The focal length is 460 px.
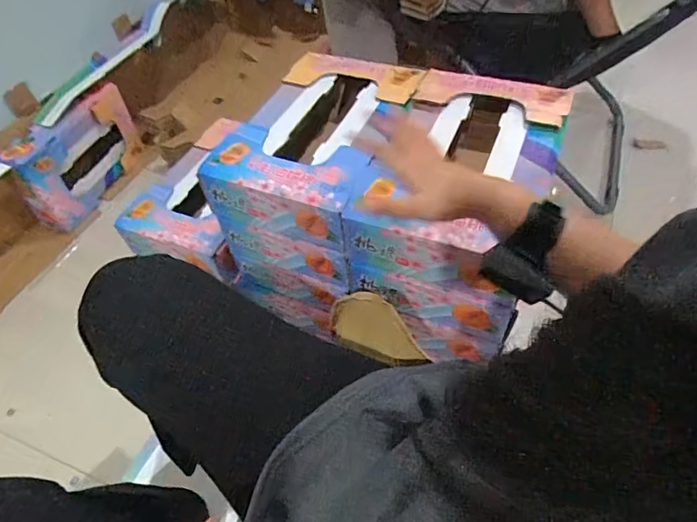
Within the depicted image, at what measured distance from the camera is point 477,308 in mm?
647

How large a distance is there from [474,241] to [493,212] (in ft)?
0.336

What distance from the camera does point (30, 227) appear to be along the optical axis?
4.417 feet

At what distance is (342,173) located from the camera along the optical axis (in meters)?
0.677

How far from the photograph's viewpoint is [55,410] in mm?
1029

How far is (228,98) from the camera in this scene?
171.9 cm

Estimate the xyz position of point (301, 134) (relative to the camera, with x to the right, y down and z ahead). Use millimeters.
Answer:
(-96, -258, 934)

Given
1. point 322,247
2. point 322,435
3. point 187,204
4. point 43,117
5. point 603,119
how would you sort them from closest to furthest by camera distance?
point 322,435, point 322,247, point 187,204, point 43,117, point 603,119

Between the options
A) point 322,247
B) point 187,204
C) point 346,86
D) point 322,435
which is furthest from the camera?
point 187,204

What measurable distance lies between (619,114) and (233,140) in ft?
4.298

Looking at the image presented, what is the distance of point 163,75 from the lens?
5.191 feet

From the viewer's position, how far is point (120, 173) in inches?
56.42

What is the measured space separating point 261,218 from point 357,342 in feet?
0.955

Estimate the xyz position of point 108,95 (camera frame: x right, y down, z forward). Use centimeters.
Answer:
(-68.5, -47.4, 130.8)

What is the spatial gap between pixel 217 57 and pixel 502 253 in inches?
60.07

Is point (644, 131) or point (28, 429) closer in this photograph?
point (28, 429)

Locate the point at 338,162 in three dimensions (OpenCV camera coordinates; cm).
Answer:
(-1.4, -14.7, 68.8)

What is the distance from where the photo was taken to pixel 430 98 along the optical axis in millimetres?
770

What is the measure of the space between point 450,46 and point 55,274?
3.828ft

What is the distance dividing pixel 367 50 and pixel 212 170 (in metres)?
0.685

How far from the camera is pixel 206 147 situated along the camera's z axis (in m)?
1.089

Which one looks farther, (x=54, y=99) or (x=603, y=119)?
(x=603, y=119)

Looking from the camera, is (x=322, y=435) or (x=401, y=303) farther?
(x=401, y=303)
